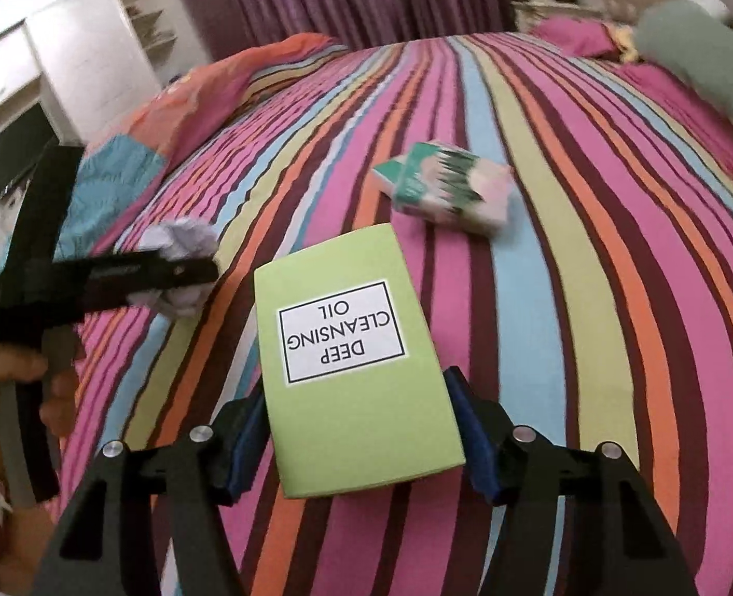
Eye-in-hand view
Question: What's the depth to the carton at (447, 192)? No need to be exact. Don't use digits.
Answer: Eighteen centimetres

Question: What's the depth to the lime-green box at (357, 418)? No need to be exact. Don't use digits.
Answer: Nine centimetres

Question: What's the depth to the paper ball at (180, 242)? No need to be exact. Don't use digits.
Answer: Eighteen centimetres

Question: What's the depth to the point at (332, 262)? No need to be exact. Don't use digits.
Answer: Eleven centimetres

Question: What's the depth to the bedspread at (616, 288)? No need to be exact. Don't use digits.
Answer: Fourteen centimetres

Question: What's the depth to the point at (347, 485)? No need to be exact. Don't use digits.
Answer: Eight centimetres

